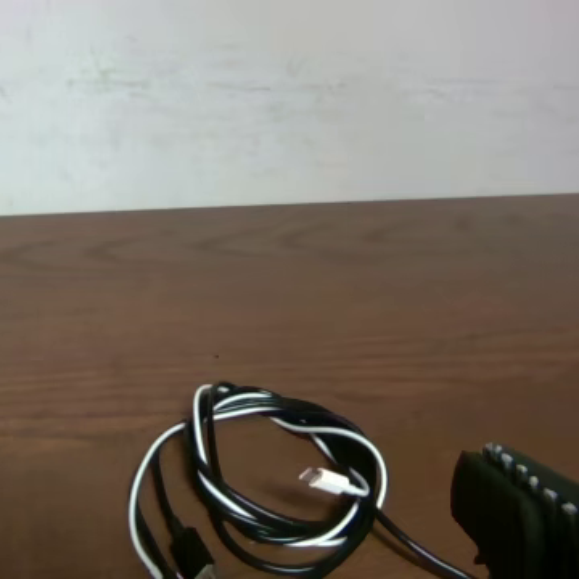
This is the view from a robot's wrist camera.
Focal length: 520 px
The lateral and vertical move bringing the gripper in line with the white plug at <333, 480> is 2.5 in to the right and 5.9 in down.
Only counting the approach direction, the white plug at <333, 480> is forward of the fingertip plane by 5.6 in.
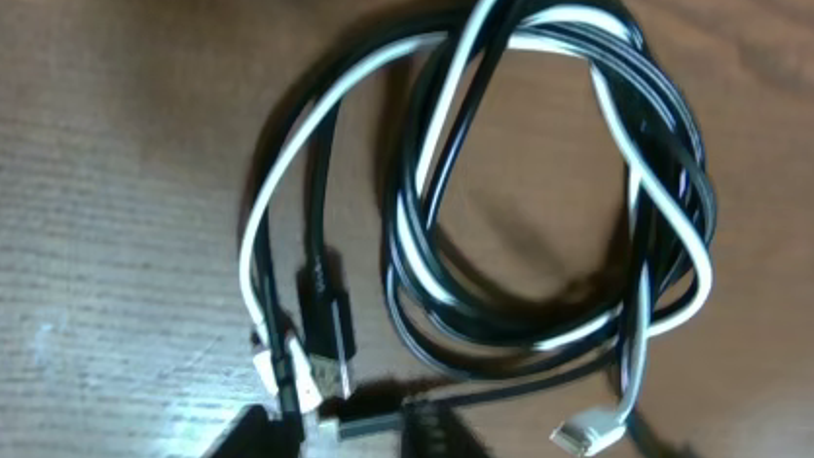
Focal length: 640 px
Only counting the approach direction, the white plug at <587, 437> is forward of the fingertip plane by 3.7 in.
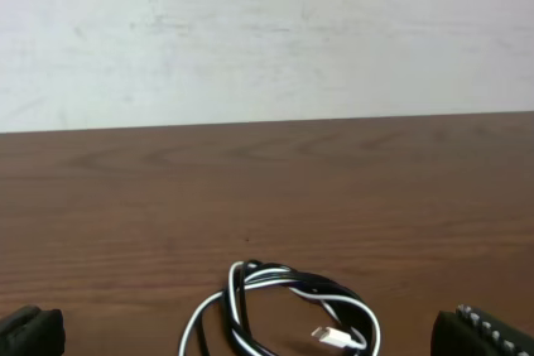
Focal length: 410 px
Only counting the approach direction, the white plug at <331, 335> is forward of the fingertip plane by 5.7 in.
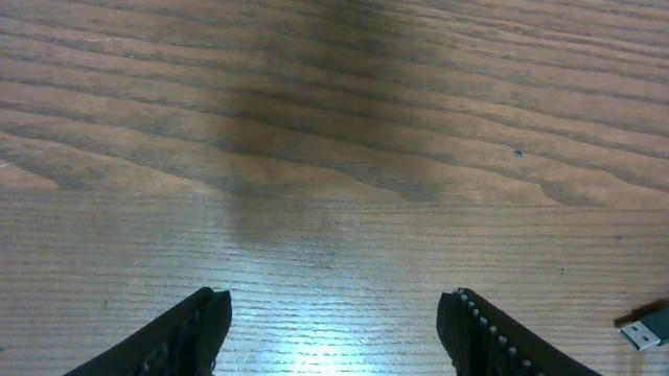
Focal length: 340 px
Only counting the approach direction, the small USB plug at <643, 328> is forward of the fingertip plane by 2.5 in.
